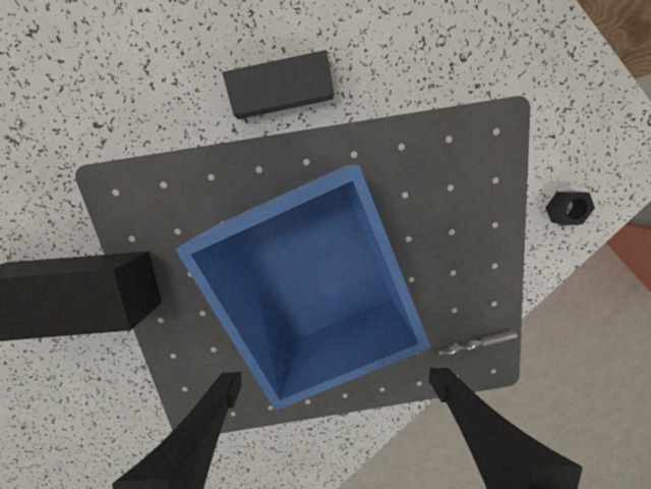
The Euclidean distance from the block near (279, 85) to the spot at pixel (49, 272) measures 248 millimetres.
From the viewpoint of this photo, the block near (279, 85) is 230 millimetres away.
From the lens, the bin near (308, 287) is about 296 millimetres away.
